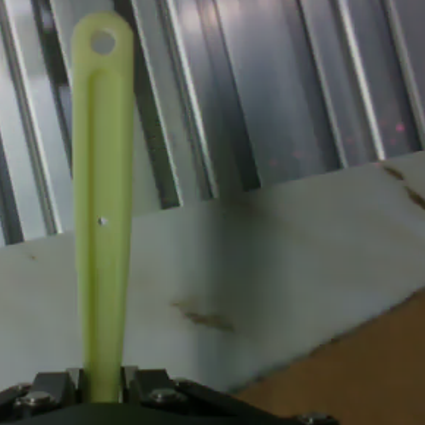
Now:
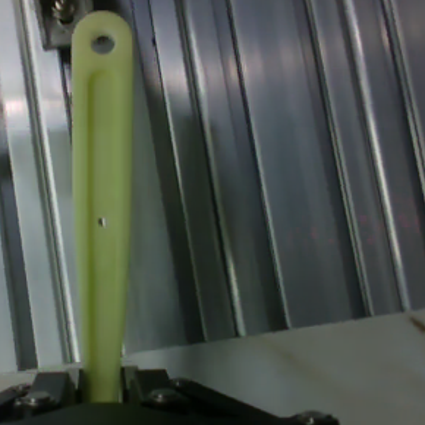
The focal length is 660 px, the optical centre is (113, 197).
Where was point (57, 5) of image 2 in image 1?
out of view
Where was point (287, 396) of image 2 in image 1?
[265, 253]
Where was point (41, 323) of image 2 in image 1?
[25, 202]
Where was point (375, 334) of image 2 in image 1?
[350, 187]
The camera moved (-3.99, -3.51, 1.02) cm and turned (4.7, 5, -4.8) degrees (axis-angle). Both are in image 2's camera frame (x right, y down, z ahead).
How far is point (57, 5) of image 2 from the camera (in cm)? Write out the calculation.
Match in image 1: out of view, so can't triangulate
Depth by eye ≈ 31.6 cm
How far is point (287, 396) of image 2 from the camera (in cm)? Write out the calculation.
Match in image 1: (265, 253)
Lens distortion: small
With the camera's turn undone = (265, 253) rotated by (-4.7, -5, 4.8) degrees = (199, 317)
Parallax in x = 199 - 287 = -88 px
Pixels from centre = 199 - 113 = 86 px
Depth = (focal length · move right - pixels from centre · move ahead) / parallax = (660 · (-3.99) - 86 · 1.02) / (-88) = (-2633.4 - 87.72) / (-88) = -2721.12 / (-88) = 30.9 cm
